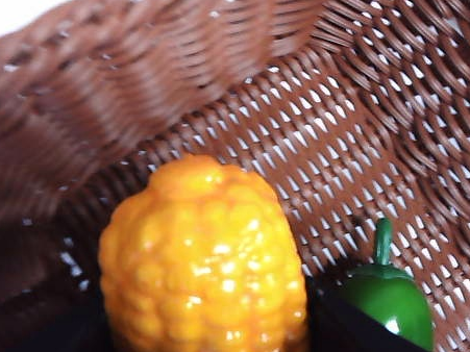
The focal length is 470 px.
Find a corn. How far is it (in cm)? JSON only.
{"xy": [205, 302], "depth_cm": 9.8}
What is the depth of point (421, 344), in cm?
17.6
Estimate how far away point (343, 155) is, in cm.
20.1
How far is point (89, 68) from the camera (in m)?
0.162
